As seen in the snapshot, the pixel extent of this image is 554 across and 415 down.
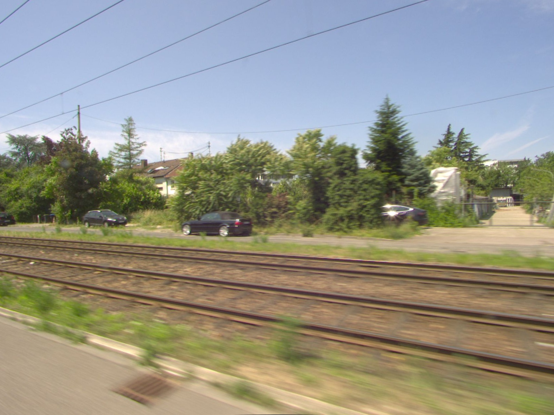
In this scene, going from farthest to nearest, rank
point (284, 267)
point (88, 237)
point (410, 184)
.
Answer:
1. point (410, 184)
2. point (88, 237)
3. point (284, 267)

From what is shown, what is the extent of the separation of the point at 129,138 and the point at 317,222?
38.3 metres

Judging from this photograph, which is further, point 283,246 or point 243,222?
point 243,222

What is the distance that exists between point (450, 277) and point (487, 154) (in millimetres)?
82141

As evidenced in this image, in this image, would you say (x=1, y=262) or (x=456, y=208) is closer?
(x=1, y=262)

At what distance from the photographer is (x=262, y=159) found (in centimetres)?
2164

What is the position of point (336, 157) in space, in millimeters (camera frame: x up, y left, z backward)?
(2534, -3157, -18101)

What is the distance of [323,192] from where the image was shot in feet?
62.0

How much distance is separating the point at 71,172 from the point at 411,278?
33413 mm

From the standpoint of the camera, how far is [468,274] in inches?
301

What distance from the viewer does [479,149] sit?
78069 mm

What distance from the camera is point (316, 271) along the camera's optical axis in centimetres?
790

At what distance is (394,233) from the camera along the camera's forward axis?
1625cm

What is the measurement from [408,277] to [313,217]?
12889 mm

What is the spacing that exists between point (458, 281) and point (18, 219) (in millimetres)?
45441

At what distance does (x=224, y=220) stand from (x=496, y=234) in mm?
13576

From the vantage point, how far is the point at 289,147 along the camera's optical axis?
1954cm

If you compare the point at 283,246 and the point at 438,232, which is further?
the point at 438,232

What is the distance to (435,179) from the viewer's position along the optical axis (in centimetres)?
2702

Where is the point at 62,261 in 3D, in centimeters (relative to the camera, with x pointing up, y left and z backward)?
(-153, 630, -997)

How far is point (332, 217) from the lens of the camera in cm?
1798

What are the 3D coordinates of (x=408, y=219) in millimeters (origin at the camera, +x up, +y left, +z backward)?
(-694, -7683, -19833)

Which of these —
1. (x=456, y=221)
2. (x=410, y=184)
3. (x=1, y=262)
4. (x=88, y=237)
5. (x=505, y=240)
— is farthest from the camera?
(x=410, y=184)
